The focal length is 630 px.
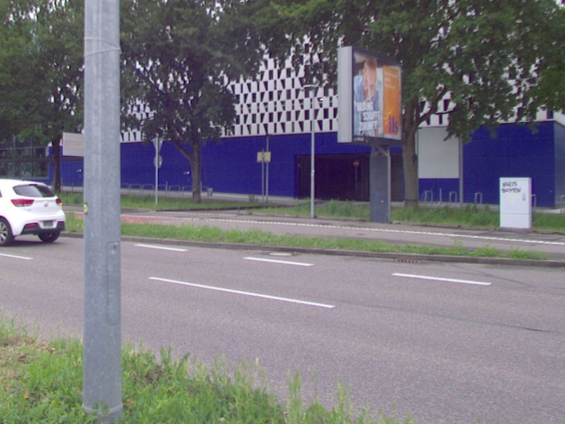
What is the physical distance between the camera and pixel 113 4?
9.61ft

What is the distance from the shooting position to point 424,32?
2258cm

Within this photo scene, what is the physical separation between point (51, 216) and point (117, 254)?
5.50ft

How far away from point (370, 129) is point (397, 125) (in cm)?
203

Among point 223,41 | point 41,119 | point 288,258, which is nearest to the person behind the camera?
point 288,258

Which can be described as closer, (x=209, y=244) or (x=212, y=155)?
(x=209, y=244)

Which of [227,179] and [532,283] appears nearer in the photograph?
[532,283]

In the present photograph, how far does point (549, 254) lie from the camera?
1324 cm

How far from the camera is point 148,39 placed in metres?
27.9

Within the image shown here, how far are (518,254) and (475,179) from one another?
26.8m

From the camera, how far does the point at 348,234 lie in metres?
17.4

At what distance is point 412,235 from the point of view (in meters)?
17.5

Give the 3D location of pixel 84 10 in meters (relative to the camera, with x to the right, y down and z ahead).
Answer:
(-0.96, -0.95, 2.89)

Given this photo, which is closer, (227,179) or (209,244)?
(209,244)

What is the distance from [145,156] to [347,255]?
40.2 m

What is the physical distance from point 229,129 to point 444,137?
41.6 feet

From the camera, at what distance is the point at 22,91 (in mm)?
40962

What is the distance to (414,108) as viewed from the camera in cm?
2839

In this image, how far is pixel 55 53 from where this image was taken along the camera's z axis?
3365 cm

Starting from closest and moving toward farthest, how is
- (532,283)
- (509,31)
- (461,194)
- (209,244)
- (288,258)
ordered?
(532,283), (288,258), (209,244), (509,31), (461,194)

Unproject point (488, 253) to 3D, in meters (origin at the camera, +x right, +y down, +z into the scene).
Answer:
(4.02, 0.76, 13.44)

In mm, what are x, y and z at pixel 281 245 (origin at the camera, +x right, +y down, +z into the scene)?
(-64, 727, 14314)

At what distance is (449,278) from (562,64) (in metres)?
18.8
